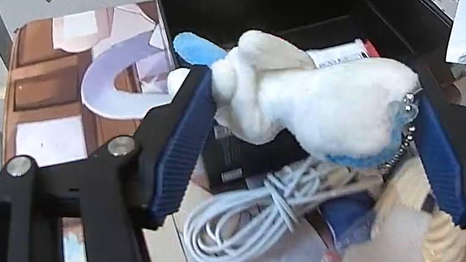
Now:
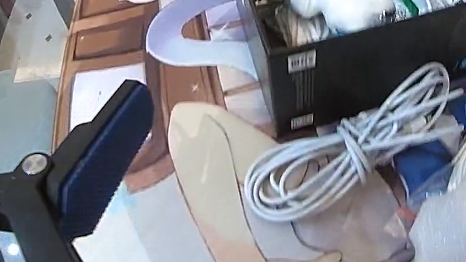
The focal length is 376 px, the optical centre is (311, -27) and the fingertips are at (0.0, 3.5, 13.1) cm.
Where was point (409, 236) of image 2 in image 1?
out of view
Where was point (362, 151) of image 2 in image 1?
[288, 205]
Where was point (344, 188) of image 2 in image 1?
[275, 236]
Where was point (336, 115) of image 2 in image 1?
[263, 168]
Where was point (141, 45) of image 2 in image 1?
[77, 97]
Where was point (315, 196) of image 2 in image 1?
[249, 244]
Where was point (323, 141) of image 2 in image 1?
[252, 194]
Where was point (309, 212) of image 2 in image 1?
[245, 259]
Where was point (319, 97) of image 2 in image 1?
[246, 153]
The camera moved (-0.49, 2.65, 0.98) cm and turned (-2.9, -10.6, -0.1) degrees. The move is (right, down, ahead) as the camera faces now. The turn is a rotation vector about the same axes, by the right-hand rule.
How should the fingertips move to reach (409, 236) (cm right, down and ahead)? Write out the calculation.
Match in image 1: out of view, so can't triangulate
Estimated depth ≈ 13.0 cm
Right of the camera ≈ 4.3 cm
Down from the camera ≈ 11.4 cm
Offset = (right, down, depth) - fingertips = (4.3, 11.4, 13.0) - (0.0, 3.5, 13.1) = (4.3, 7.9, -0.1) cm
Would the fingertips close on that exact spot? no
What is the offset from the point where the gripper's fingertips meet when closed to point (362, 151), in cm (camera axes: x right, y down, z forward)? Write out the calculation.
Match in image 1: (288, 205)
Lens distortion: too large to triangulate
Estimated depth ≈ 16.3 cm
Right of the camera ≈ 2.4 cm
Down from the camera ≈ 8.4 cm
Offset = (right, down, depth) - fingertips = (2.4, 8.4, 16.3) - (0.0, 3.5, 13.1) = (2.4, 4.9, 3.2) cm
Would the fingertips close on that exact spot? no
